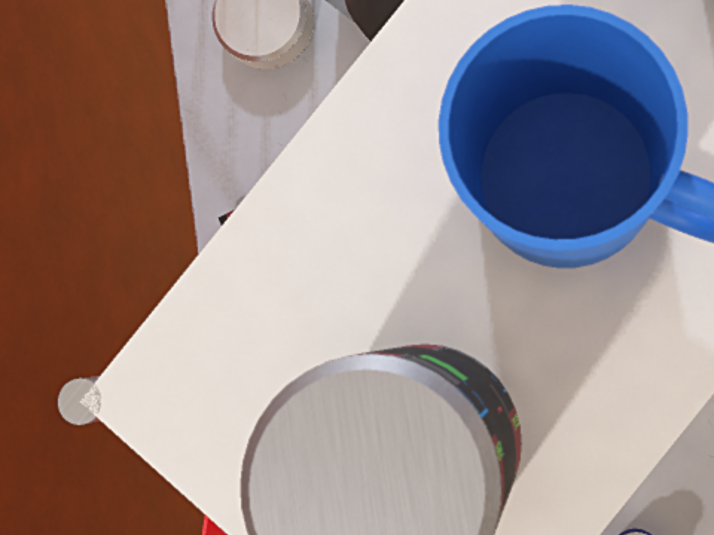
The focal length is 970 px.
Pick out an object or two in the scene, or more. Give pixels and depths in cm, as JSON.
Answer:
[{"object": "can", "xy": [381, 477], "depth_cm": 27.0}, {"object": "mug", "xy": [579, 141], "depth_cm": 36.7}]

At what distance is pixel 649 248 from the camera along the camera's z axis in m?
0.363

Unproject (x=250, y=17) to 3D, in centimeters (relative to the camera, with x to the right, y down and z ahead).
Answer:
(-9.2, -22.0, 86.4)

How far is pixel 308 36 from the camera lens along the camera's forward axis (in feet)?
2.878

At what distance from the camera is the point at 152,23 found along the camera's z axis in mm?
1326

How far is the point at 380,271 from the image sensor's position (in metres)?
0.386

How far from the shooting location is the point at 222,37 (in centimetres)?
86.9

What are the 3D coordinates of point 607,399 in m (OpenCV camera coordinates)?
(0.095, 0.050, 0.363)

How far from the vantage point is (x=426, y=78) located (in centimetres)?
38.5

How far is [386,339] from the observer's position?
38.4cm

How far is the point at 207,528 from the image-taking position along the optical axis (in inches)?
33.28
